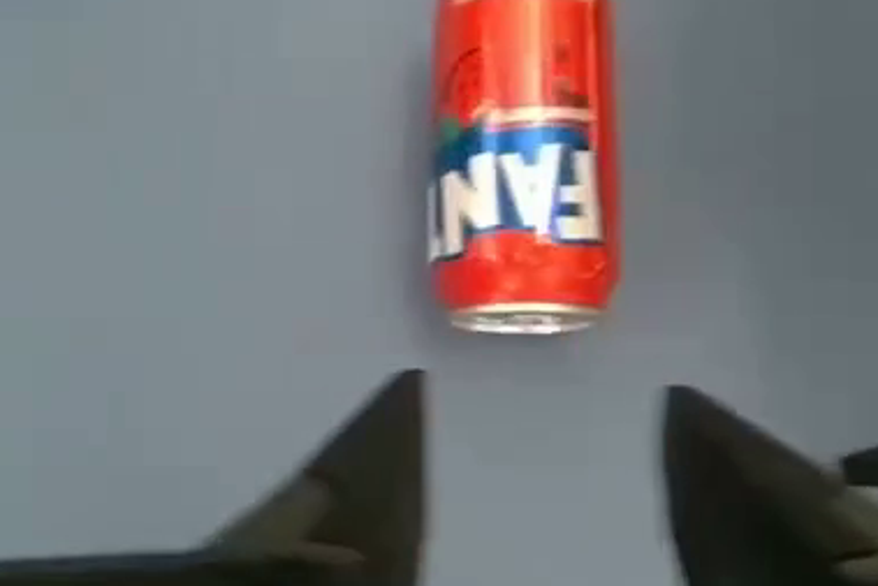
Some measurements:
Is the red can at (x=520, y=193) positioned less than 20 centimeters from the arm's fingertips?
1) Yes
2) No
1

